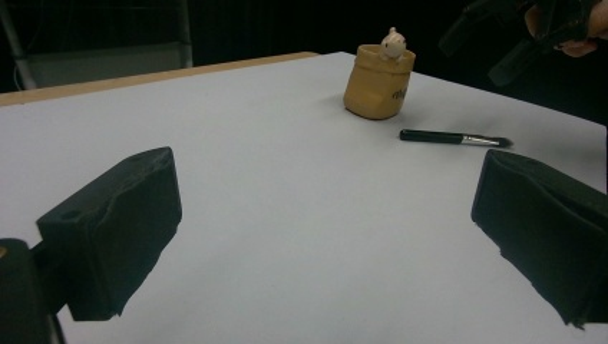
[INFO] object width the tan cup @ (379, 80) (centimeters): 7.2
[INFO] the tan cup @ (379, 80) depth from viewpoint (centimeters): 37.3
